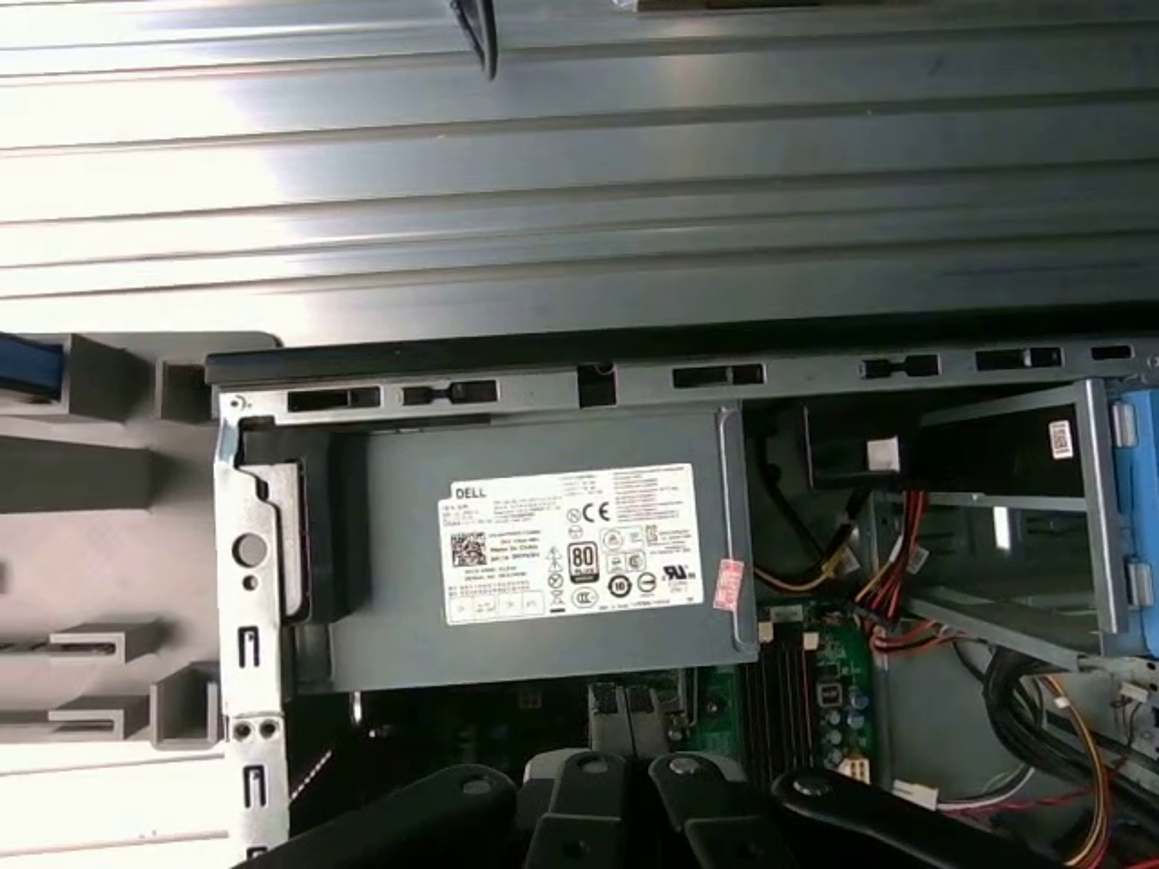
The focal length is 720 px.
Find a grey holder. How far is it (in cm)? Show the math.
Location: (109, 453)
Opposite edges: (76, 444), (76, 509)
Size in the image = 509 - 444 = 65 px
Actual size ≈ 2.8 cm
Distance from the camera = focal length × actual size / size in the image = 720 × 2.8 / 65 = 31.0 cm
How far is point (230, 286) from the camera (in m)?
0.37
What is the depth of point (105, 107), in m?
0.38
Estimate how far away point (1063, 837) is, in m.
0.36
